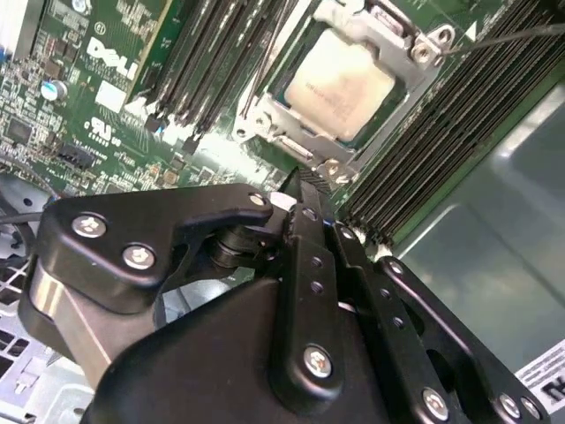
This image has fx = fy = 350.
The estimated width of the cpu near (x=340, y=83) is 4.4 centimeters.
